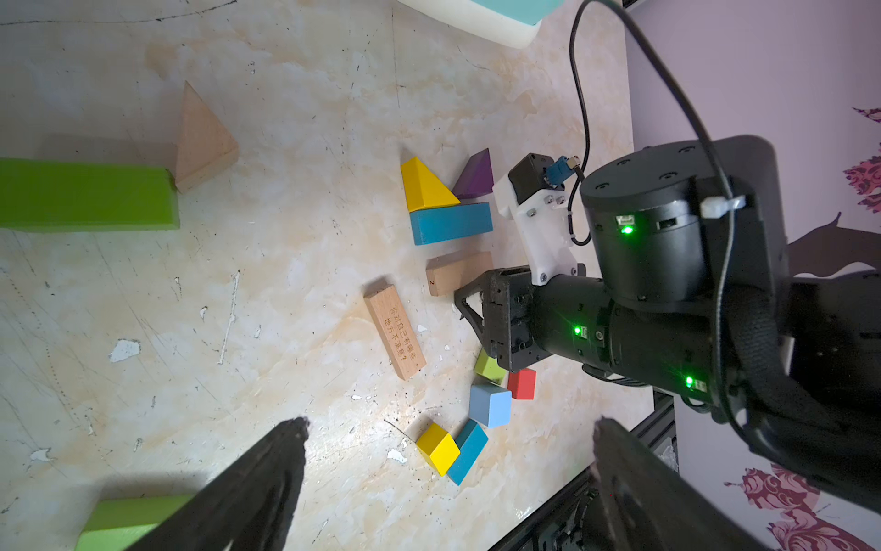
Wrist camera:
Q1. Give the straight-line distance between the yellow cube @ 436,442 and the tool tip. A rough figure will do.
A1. It's 20 centimeters.

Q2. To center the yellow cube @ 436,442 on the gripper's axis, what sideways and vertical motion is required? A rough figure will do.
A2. It's 1 centimeter to the left and 17 centimeters down in the gripper's frame.

